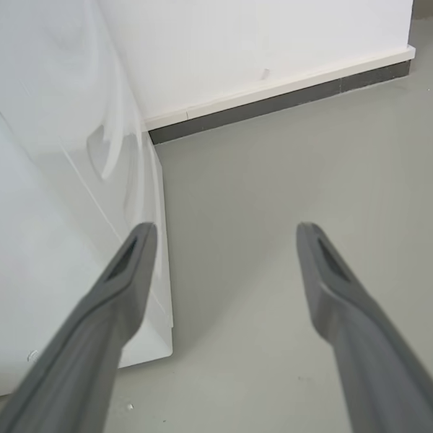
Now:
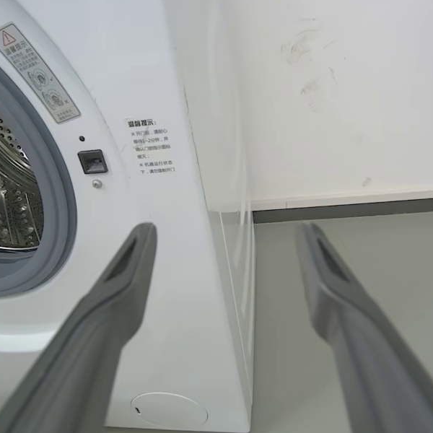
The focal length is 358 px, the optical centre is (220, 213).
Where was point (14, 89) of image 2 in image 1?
out of view
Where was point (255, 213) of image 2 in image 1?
[152, 132]
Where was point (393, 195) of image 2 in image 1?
[294, 84]
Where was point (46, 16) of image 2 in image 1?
out of view
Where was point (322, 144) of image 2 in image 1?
[207, 37]
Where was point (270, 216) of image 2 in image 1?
[172, 132]
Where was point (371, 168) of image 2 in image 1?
[266, 57]
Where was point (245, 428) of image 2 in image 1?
[166, 352]
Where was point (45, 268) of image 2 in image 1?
out of view
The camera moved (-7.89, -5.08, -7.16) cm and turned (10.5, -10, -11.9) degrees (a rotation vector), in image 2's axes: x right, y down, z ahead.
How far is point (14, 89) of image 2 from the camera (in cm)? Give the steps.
Match in image 1: out of view, so can't triangulate
Estimated depth ~ 30.2 cm
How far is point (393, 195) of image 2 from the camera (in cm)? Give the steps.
Match in image 1: (294, 84)
Lens distortion: small
Corrected for the turn = (294, 84) rotated by (-10.5, 10, 11.9) degrees = (376, 173)
Shift in y = 173 - 195 = -22 px
Pixels from centre = 173 - 213 = -40 px
Depth = (focal length * move down - pixels from centre * move ahead) / shift = (358 * (-5.08) - (-40) * (-7.16)) / (-22) = (-1818.64 - 286.4) / (-22) = -2105.04 / (-22) = 95.7 cm
